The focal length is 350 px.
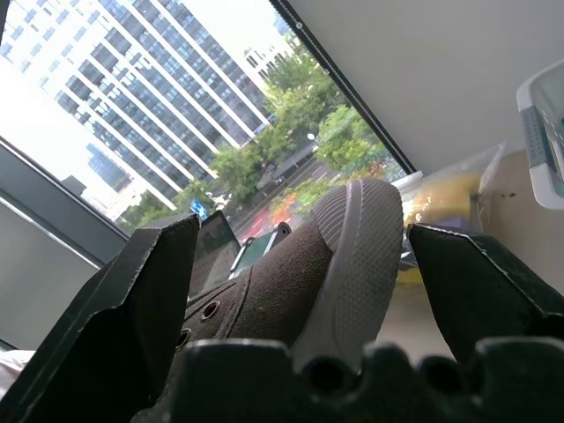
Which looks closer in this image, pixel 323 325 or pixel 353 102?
pixel 323 325

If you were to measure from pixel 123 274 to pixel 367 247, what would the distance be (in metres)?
0.06

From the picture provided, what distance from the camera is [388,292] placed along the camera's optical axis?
0.301 ft

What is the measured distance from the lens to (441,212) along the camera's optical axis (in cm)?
38.7

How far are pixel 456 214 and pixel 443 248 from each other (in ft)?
1.09

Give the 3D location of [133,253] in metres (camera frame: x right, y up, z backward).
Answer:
(-0.028, -0.008, -0.067)

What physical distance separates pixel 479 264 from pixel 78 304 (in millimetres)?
76

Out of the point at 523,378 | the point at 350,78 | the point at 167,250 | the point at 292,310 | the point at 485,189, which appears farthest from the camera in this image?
the point at 350,78

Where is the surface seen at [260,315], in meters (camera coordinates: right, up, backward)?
(-0.006, -0.032, -0.106)

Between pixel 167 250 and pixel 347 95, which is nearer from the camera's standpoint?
pixel 167 250

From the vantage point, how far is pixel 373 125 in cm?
80.1

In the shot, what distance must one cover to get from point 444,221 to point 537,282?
344mm

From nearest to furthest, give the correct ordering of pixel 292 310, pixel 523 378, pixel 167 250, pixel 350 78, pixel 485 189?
pixel 523 378 → pixel 167 250 → pixel 292 310 → pixel 485 189 → pixel 350 78

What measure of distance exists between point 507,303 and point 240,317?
7.3cm

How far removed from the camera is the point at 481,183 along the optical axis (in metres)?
0.41

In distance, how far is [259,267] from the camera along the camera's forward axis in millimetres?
123

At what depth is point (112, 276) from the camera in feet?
0.20

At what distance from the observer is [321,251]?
101mm

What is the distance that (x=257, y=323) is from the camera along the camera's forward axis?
0.10 meters

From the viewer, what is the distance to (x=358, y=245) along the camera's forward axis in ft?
0.30

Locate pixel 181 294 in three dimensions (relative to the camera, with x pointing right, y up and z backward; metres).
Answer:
(-0.024, -0.021, -0.086)

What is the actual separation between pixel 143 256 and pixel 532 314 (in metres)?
0.07

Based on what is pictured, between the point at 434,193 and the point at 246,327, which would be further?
the point at 434,193
